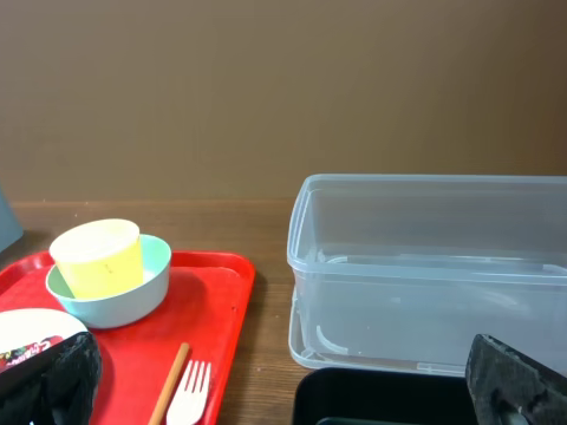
Which is closer to the camera if you compare the spot at pixel (517, 399) and the spot at pixel (24, 174)?
the spot at pixel (517, 399)
Give the depth of the spot at pixel (430, 144) relative to the camera. In centimetres, please. Roughly is fine.
57 cm
Roughly how much farther back than the spot at pixel (272, 293) is the spot at pixel (45, 215)? In centimetres, please. Roughly is fine.
21 cm
what depth is the spot at pixel (467, 141) at
In centimetres, please. Roughly is fine.
56 cm
Please report the distance between the lens and the spot at pixel (232, 188). In centimetres, please. Roughly is fine.
63 cm
Measure the spot at pixel (430, 144) to the spot at pixel (272, 293), straight line. In centimetres, please. Roughly is fine.
34 cm
